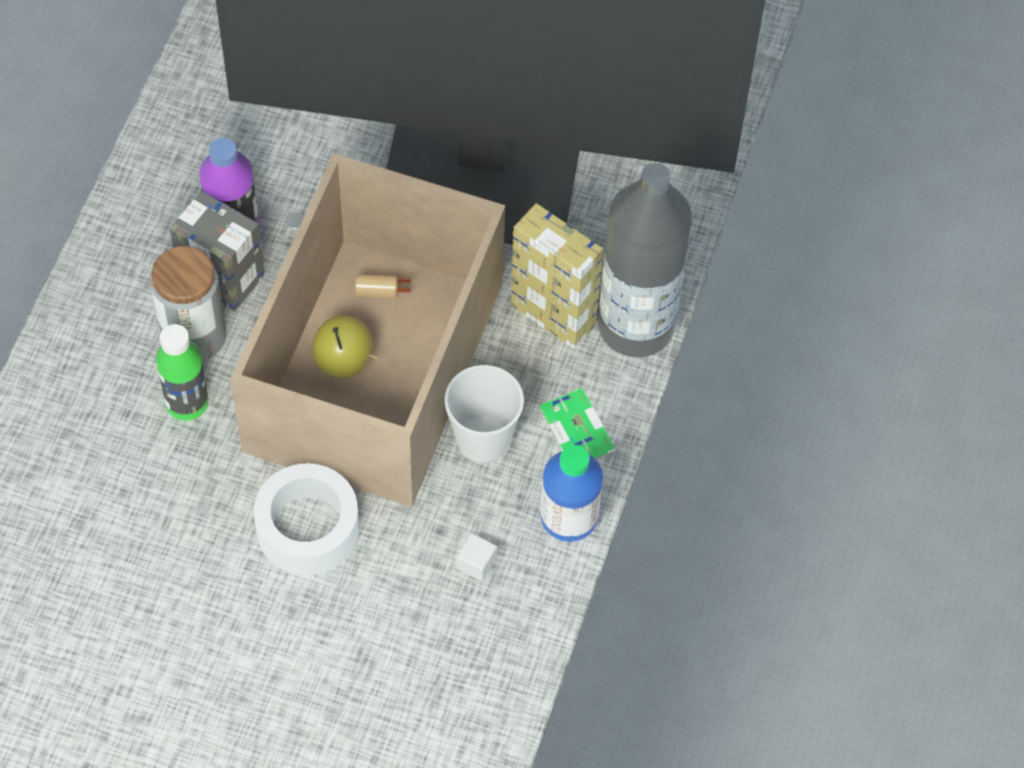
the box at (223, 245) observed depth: 9.1 feet
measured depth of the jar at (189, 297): 8.9 feet
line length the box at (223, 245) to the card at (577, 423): 1.4 feet
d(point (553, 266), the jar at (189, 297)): 1.3 feet
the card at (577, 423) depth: 9.2 feet
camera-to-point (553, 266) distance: 8.9 feet
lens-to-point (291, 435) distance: 8.8 feet
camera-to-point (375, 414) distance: 9.2 feet
